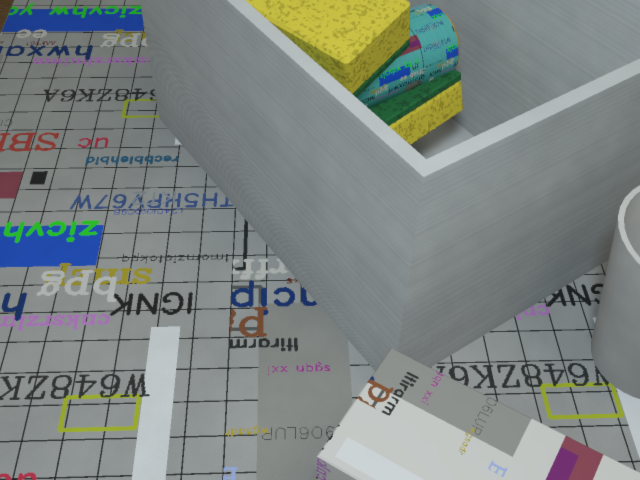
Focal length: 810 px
[request] So is pixel x=425, y=122 further from the camera than 0.32 m, would you say? Return JSON.
[reply] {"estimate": true}
[request] Say the depth of pixel x=406, y=6. Answer in meters. Return JSON.
[reply] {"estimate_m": 0.488}
[request] Is pixel x=315, y=380 nearer to the point the photo was taken from than pixel x=459, y=466? Return JSON.
[reply] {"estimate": false}
[request] Compute the depth of pixel x=92, y=46 in camera coordinates. Answer in meters. Return JSON.
[reply] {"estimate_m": 0.704}
[request] Please tell me the depth of pixel x=610, y=185 as seen from the camera. Answer in meters. Return JSON.
[reply] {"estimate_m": 0.467}
[request] Could you check if pixel x=456, y=383 is closer to the camera than 0.2 m? Return JSON.
[reply] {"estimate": false}
